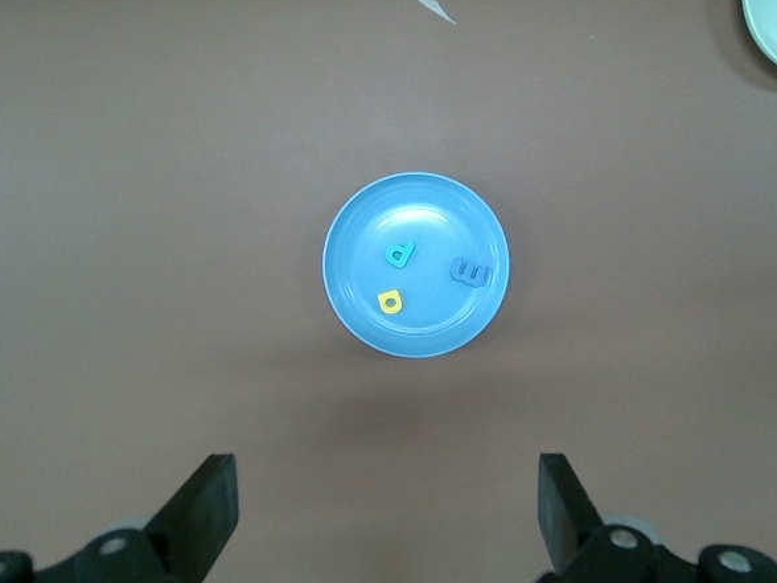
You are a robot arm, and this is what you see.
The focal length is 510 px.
Along the gripper's pointing direction, the round mid-blue plate at (415, 249) lies ahead of the fingertips by 40 cm.
To point right at the round mid-blue plate at (415, 249), I need to shift 0 cm to the right and 5 cm up.
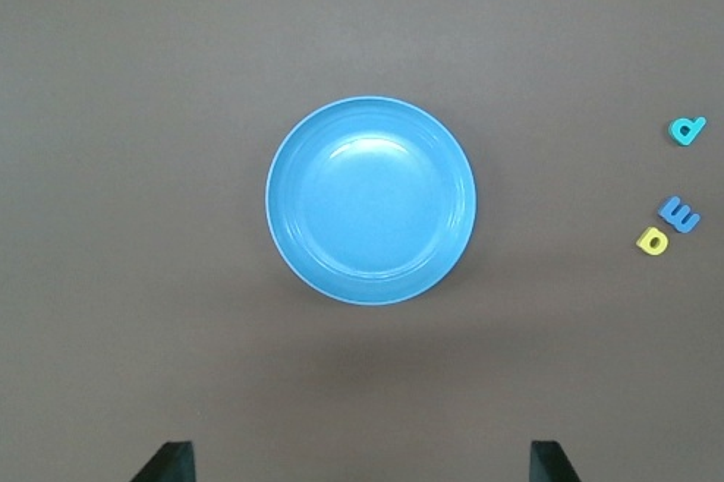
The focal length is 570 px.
Along the gripper's pointing direction, the round mid-blue plate at (371, 197) lies ahead of the fingertips by 40 cm.
